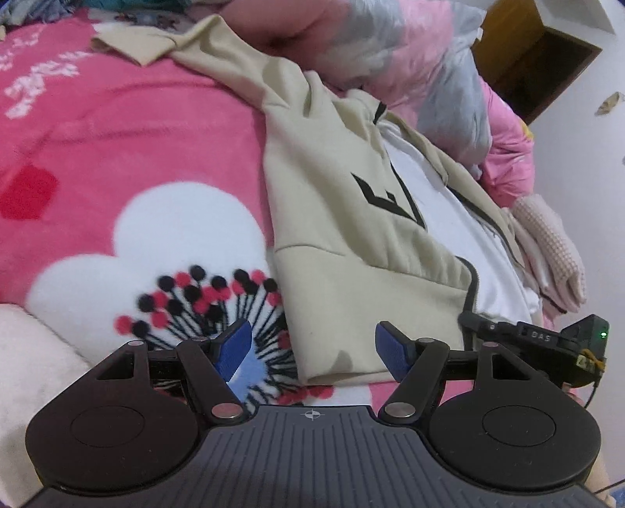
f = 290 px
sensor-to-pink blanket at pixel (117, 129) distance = 6.9 inches.
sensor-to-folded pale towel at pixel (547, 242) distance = 20.6 inches.
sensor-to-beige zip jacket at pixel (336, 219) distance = 9.3 inches.
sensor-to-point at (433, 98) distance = 22.0 inches.
